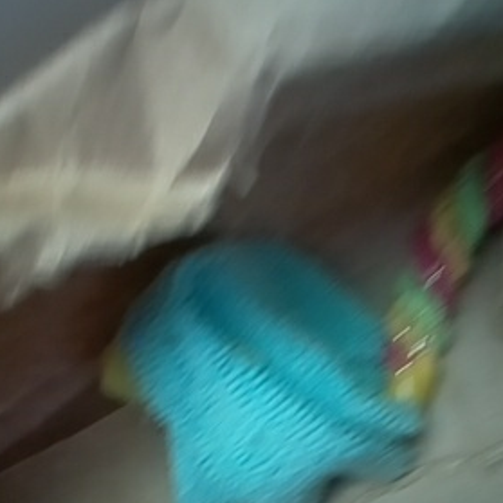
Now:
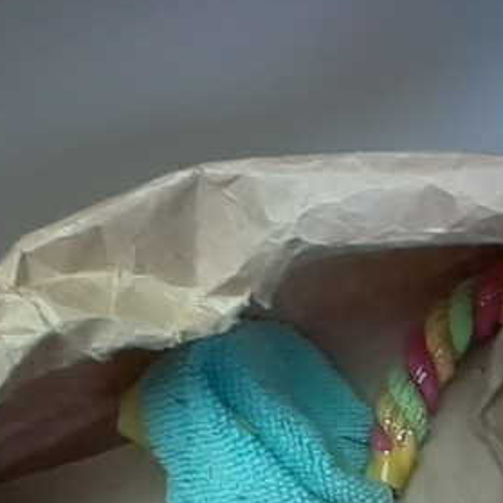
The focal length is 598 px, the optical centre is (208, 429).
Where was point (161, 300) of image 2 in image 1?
[118, 194]
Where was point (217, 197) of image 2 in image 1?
[164, 40]
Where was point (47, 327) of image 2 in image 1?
out of view
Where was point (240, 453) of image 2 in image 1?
[247, 389]
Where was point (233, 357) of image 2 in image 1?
[223, 280]
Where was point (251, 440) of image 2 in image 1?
[257, 372]
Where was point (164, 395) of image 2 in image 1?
[151, 337]
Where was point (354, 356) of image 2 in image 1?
[354, 268]
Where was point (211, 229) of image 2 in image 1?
[165, 90]
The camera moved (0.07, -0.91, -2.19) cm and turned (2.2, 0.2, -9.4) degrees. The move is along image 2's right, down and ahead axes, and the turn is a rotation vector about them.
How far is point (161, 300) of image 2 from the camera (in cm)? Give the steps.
Same point in image 1: (118, 194)
Lens distortion: small
Corrected for the turn = (118, 194) rotated by (-2.2, -0.2, 9.4) degrees = (154, 208)
Parallax in y = 208 − 300 = -92 px
Pixels from centre = 208 − 429 = -221 px
Depth = (focal length × move down − pixels from centre × move ahead) / parallax = (598 × (-0.91) − (-221) × (-2.19)) / (-92) = (-544.18 − 483.99) / (-92) = -1028.17 / (-92) = 11.2 cm
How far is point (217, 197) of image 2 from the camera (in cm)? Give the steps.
Same point in image 1: (164, 40)
Lens distortion: too large to triangulate
Depth by eye ≈ 10.1 cm
